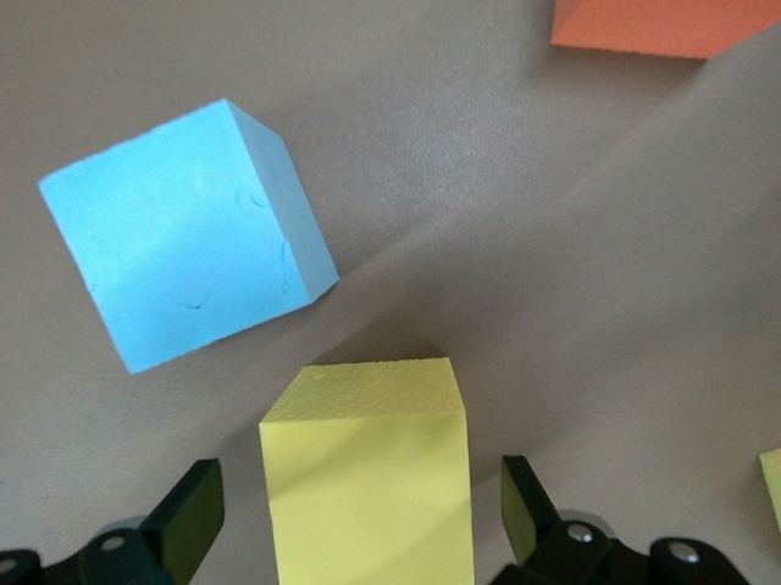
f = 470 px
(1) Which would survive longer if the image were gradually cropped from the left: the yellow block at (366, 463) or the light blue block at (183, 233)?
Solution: the yellow block
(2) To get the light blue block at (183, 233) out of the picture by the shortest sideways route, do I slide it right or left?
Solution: left
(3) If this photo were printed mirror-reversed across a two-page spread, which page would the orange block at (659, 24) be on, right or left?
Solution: left
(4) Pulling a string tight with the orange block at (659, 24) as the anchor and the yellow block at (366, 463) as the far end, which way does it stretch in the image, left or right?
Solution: left
